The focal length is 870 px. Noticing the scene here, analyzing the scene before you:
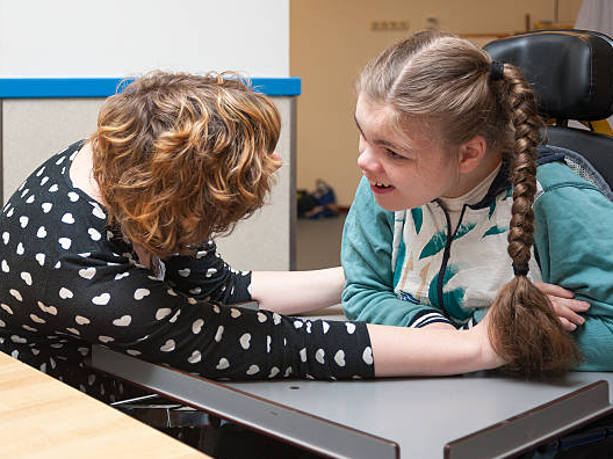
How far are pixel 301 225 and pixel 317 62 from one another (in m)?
1.32

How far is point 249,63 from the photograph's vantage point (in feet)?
8.23

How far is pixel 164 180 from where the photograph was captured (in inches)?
40.9

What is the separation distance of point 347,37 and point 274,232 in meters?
4.53

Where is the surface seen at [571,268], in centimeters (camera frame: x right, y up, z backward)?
(35, -5, -115)

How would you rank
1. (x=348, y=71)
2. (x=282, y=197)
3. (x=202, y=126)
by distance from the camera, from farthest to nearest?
(x=348, y=71), (x=282, y=197), (x=202, y=126)

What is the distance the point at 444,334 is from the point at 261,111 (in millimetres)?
370

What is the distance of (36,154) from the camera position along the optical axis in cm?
224

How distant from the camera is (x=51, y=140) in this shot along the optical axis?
2252 mm

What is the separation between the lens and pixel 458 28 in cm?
648

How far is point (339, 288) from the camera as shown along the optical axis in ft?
4.93

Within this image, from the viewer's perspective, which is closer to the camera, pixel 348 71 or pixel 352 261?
pixel 352 261

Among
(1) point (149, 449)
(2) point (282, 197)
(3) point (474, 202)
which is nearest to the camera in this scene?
(1) point (149, 449)

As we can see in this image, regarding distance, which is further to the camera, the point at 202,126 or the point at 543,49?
the point at 543,49

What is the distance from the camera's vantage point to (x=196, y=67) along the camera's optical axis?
2.45 metres

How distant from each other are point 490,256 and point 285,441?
48 cm

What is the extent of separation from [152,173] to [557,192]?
1.77ft

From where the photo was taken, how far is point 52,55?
2259 mm

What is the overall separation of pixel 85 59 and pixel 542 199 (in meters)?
1.51

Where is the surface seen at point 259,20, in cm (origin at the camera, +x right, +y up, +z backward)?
(-14, 61, -252)

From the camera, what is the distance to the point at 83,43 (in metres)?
2.30

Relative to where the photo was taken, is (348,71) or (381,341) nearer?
(381,341)

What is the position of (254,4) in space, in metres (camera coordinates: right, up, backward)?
(-0.15, 0.65, -2.51)
